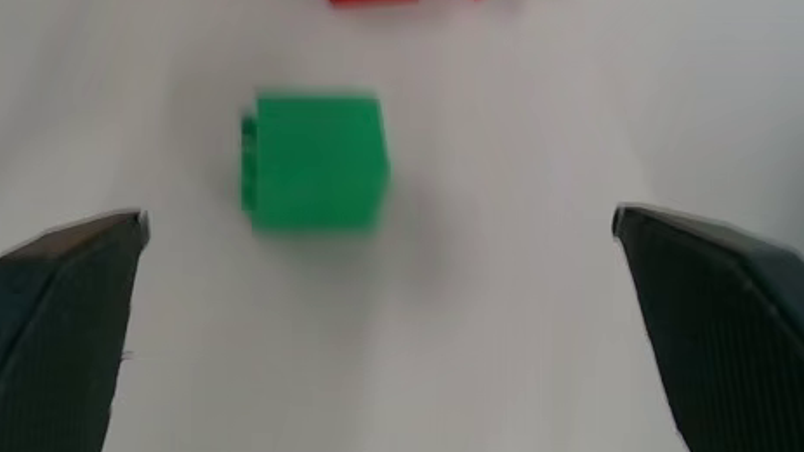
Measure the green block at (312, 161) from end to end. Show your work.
Actual size ~ 4.2 cm
Edges: (242, 161), (388, 161)
Size in pixels = 388 - 242 = 146 px
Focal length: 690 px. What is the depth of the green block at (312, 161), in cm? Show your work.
Distance from the camera = focal length * actual size / size in pixels = 690 * 4.2 / 146 = 19.8 cm
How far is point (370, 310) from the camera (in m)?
0.201
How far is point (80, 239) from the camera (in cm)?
8.1
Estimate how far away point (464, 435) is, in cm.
18.2
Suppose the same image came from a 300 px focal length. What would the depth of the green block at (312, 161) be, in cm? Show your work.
Distance from the camera = focal length * actual size / size in pixels = 300 * 4.2 / 146 = 8.6 cm
